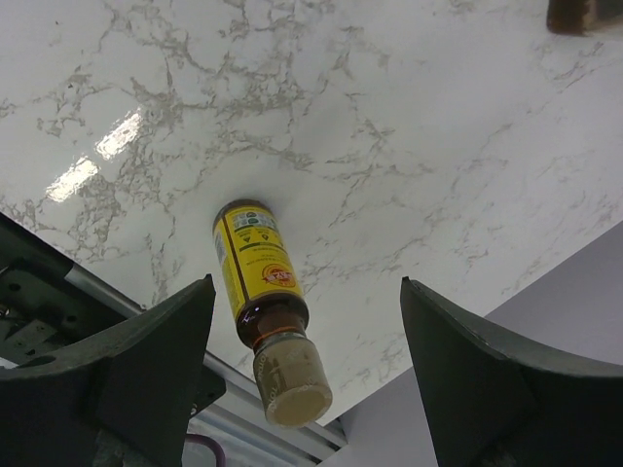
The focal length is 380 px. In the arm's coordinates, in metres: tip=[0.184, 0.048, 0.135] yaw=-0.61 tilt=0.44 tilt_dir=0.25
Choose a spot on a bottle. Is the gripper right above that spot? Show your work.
Bottle: pixel (269, 306)
Where the gripper would land: (249, 171)
Offset right in the picture ≈ -0.011 m, ignoring height (the point only appears right of the landing spot because of the viewpoint)
Offset up in the picture ≈ -0.027 m
Picture right, in the arm's axes = (cos(yaw), sin(yaw)) = (cos(-0.61), sin(-0.61)) = (0.820, -0.573)
Picture up, in the arm's axes = (-sin(yaw), cos(yaw)) = (0.573, 0.820)
Move = offset right * picture right + offset up * picture up = -0.011 * (0.820, -0.573) + (-0.027) * (0.573, 0.820) = (-0.024, -0.016) m
New position = tip + move = (0.184, 0.048) + (-0.024, -0.016) = (0.160, 0.032) m
Distance to move = sqrt((-0.024)^2 + (-0.016)^2) = 0.029 m
Lined up (within 0.02 m)? 0.029 >= 0.02, so no
